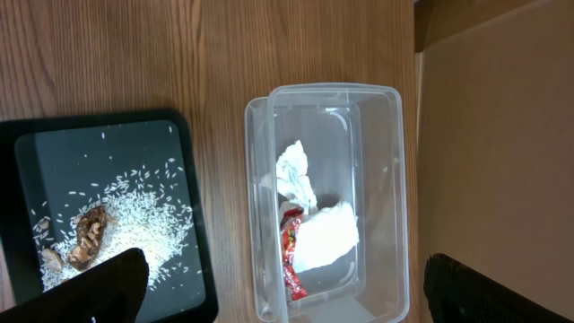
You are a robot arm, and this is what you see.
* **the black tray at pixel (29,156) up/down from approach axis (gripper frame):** Down 58 mm
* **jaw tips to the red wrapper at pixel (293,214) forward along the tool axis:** 241 mm
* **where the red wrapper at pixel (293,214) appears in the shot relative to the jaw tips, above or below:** Above
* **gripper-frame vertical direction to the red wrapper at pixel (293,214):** Down
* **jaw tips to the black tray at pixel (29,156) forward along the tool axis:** 209 mm
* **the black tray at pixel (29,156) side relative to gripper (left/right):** Left
